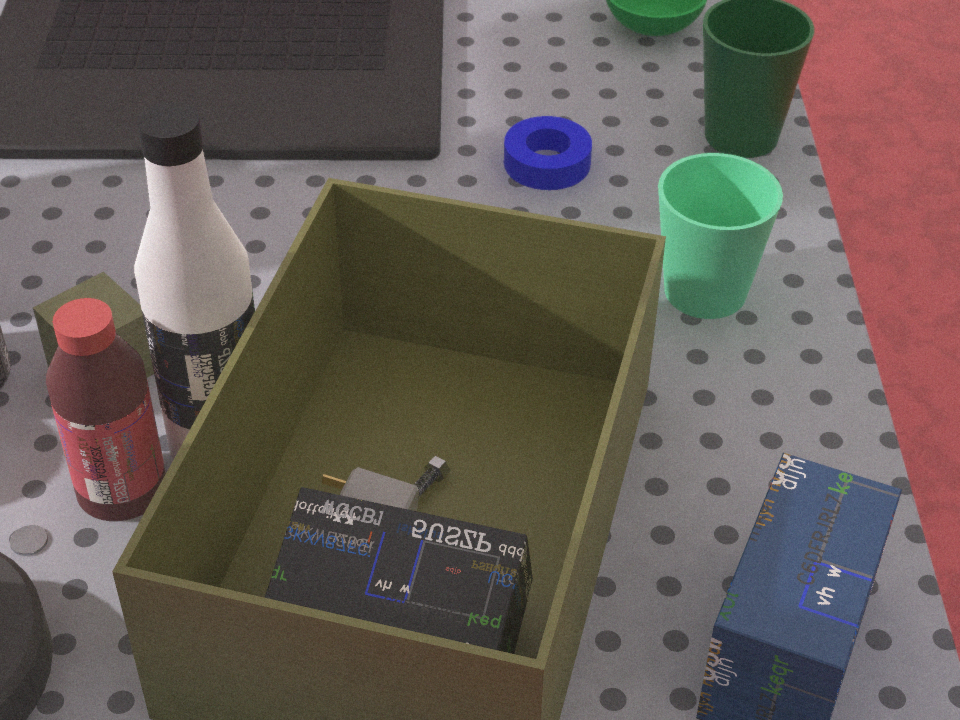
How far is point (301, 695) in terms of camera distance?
2.391 feet

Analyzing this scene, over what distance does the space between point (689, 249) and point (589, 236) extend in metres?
0.10

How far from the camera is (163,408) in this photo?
0.88 meters

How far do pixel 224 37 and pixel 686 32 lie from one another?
1.201ft

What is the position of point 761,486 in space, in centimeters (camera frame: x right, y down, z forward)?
(16.3, 7.3, 89.7)

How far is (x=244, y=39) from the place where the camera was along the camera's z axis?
1204 millimetres

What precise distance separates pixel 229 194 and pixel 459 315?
0.23 metres

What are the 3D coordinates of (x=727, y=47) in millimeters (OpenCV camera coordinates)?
(168, -213, 1054)

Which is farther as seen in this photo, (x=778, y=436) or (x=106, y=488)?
(x=778, y=436)

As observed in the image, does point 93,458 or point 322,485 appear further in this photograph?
point 322,485

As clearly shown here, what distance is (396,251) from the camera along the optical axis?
0.93 m

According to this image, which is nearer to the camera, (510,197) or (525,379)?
(525,379)

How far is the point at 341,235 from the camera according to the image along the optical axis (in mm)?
929

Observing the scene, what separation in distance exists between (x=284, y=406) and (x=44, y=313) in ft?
0.53

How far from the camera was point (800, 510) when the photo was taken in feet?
2.56

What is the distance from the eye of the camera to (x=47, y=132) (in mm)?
1117

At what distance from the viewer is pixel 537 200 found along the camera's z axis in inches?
42.70
